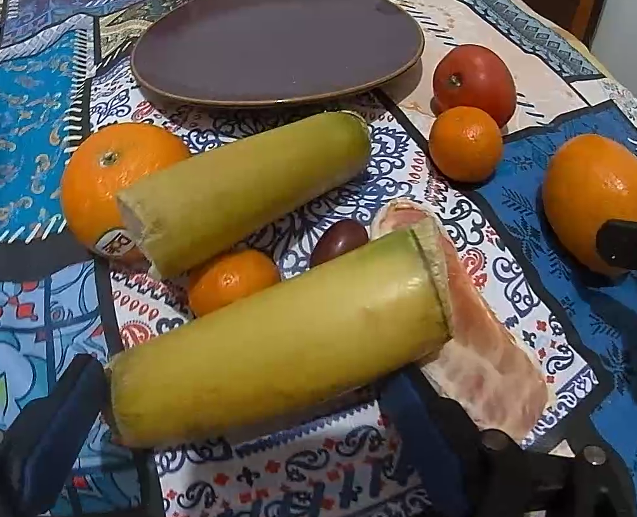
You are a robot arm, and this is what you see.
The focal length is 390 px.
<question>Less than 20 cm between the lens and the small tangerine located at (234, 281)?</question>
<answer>Yes.</answer>
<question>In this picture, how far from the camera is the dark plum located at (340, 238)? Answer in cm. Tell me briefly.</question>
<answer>Approximately 14.7 cm.</answer>
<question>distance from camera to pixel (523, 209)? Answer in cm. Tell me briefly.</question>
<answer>Looks like 17.0 cm.</answer>
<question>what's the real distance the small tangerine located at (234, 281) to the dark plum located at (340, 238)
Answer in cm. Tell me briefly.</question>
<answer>They're about 4.4 cm apart.</answer>
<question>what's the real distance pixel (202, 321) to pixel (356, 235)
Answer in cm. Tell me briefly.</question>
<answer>The distance is about 6.8 cm.</answer>
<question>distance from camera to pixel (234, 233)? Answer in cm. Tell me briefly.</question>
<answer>Its depth is about 12.6 cm.</answer>
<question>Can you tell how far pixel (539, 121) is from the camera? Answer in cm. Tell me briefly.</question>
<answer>It's roughly 21.4 cm from the lens.</answer>
